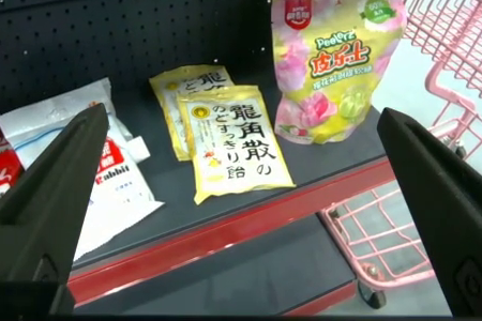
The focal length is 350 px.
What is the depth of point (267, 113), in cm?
53.0
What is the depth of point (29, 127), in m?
0.458
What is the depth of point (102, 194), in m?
0.424
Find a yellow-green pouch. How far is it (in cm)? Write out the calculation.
Pixel: (239, 166)
Opposite edges: (190, 149), (273, 134)
Apparent size = sqrt((273 - 190)^2 + (149 - 134)^2) = 84 px
Physical size ≈ 12.1 cm
Depth = focal length * physical size / apparent size = 350 * 12.1 / 84 = 50.4 cm
